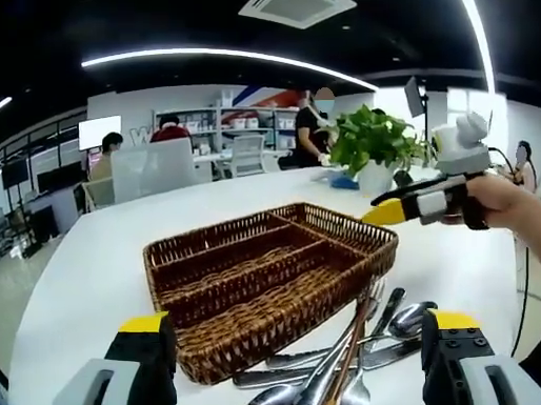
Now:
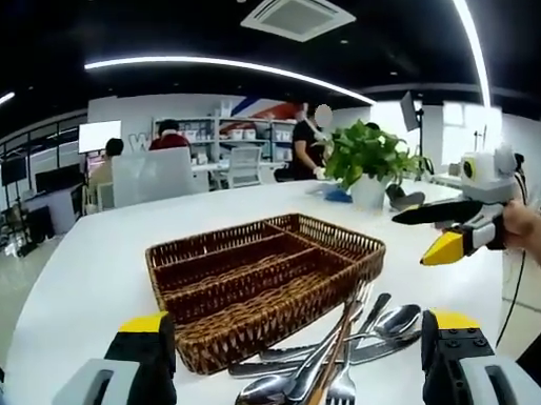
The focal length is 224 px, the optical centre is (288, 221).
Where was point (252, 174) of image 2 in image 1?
[255, 162]
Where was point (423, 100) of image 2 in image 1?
[427, 86]
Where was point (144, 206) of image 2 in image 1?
[145, 200]
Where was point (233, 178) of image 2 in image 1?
[236, 167]
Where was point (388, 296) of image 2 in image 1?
[402, 291]
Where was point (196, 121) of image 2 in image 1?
[197, 112]
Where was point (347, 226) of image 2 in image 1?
[356, 215]
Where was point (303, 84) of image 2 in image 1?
[305, 72]
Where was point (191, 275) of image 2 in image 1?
[191, 273]
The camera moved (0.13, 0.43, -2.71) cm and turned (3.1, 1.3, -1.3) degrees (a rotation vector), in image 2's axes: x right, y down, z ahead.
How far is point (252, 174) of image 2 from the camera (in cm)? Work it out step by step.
Same point in image 1: (255, 162)
Lens distortion: small
With the camera's turn undone = (255, 162) rotated by (-3.1, -1.3, 1.3) degrees = (251, 174)
Disparity in x = 251 − 252 = -1 px, too small to triangulate
Estimated depth ≈ 291.3 cm
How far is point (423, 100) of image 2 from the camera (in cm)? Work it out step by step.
Same point in image 1: (427, 86)
Lens distortion: too large to triangulate
Estimated depth ≈ 390.0 cm
